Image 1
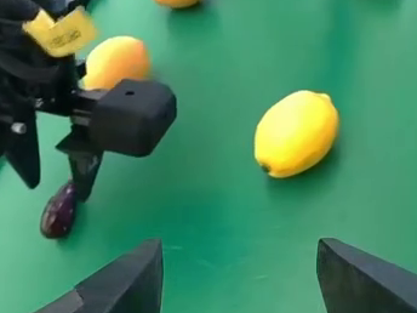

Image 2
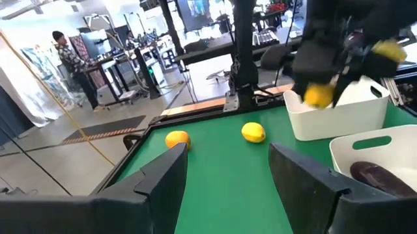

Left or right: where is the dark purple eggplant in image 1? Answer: left
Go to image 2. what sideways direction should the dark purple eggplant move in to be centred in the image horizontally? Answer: left
